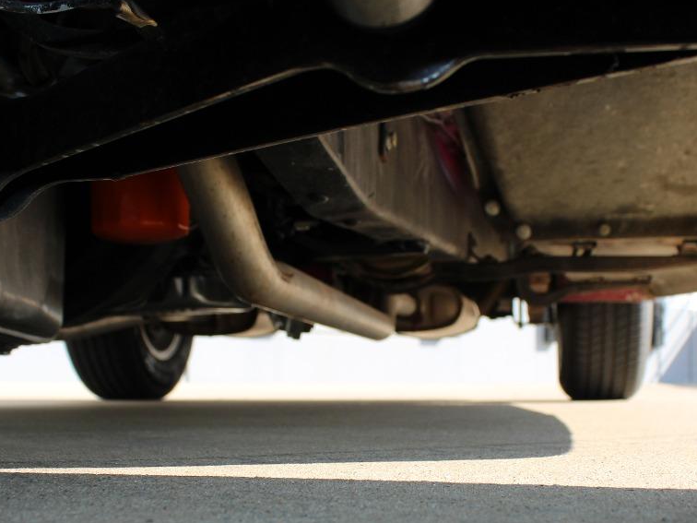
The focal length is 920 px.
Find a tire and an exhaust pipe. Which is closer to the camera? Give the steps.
Tire: pixel (131, 362), depth ≈ 259.5 cm
Exhaust pipe: pixel (257, 260), depth ≈ 126.9 cm
Compare the depths: 126.9 < 259.5
Answer: exhaust pipe
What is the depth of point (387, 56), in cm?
74.3
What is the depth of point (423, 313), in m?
2.32
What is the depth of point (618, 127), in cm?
137.0
